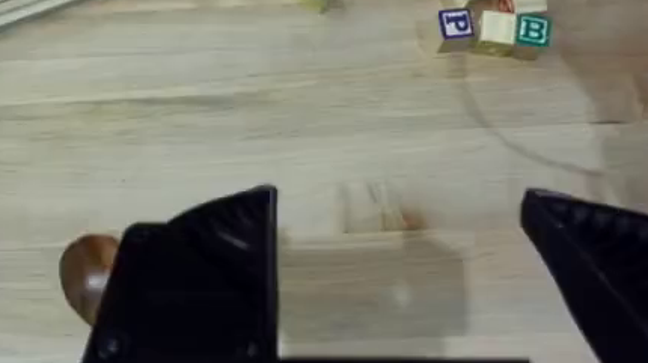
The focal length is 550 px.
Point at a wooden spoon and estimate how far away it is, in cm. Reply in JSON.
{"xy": [86, 259], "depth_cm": 47.2}
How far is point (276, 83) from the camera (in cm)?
52.6
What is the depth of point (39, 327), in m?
0.481
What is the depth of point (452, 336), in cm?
46.7
